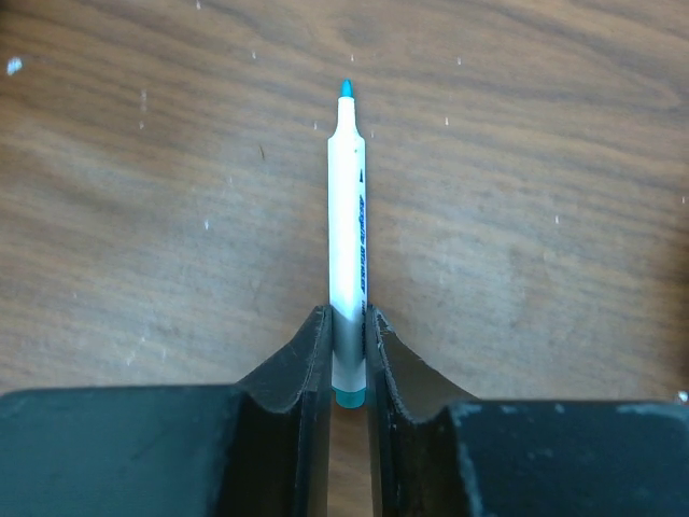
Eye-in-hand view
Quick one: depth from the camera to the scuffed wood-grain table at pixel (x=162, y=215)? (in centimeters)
15.0cm
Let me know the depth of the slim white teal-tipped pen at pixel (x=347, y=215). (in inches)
5.6in
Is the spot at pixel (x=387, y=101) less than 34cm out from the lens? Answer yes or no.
yes
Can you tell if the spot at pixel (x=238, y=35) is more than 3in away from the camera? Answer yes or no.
yes
